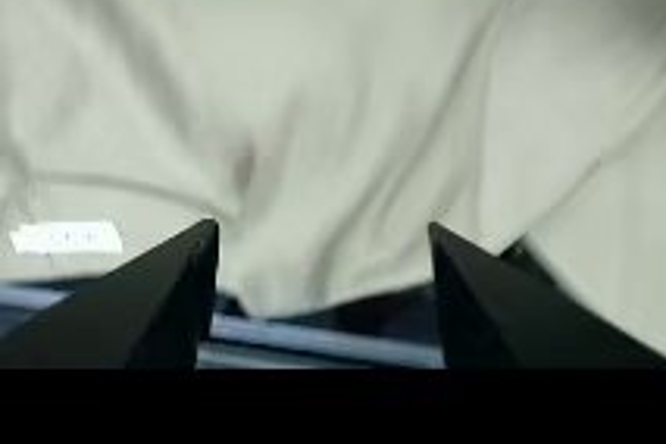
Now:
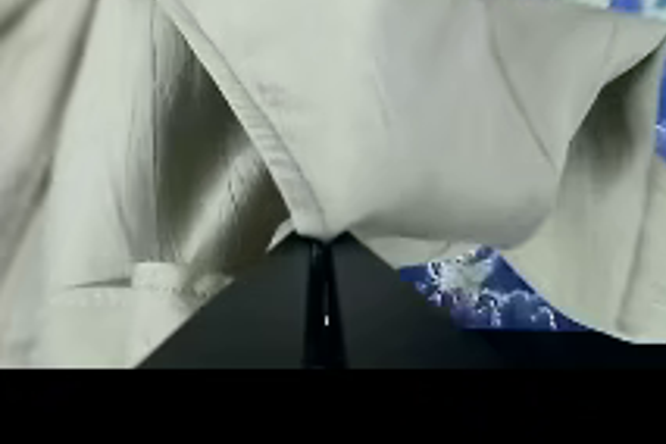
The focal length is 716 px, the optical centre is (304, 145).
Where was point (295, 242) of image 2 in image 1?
on the gripper
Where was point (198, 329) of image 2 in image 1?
on the gripper
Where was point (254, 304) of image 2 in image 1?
on the gripper
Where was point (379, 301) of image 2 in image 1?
on the gripper
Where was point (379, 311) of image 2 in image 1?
on the gripper
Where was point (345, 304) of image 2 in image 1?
on the gripper
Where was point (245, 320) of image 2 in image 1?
on the gripper
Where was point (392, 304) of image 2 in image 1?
on the gripper
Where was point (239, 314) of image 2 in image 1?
on the gripper
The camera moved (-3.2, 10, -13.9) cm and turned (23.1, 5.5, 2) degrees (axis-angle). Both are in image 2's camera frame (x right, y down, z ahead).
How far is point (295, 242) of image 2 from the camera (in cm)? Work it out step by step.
Match in image 1: it moves with the camera, so can't triangulate
Depth: about 14.8 cm
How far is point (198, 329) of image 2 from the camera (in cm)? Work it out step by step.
Match in image 1: it moves with the camera, so can't triangulate
Depth: about 10.9 cm
